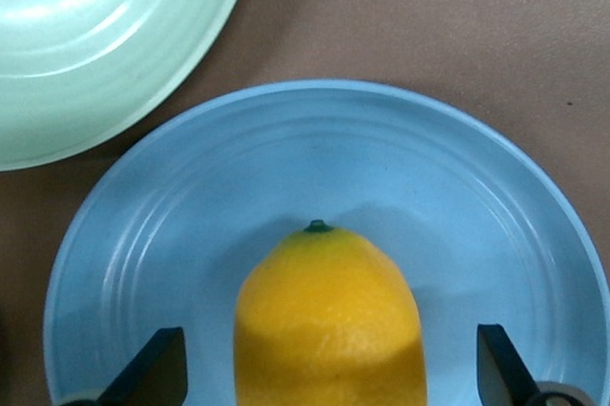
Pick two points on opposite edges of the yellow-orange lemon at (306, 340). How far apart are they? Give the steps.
Actual size ≈ 5.7 cm
Edges: (234, 340), (421, 340)
Size in pixels = 421 − 234 = 187 px
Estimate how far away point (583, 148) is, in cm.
17.9
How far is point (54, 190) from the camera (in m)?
0.188
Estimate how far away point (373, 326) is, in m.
0.142
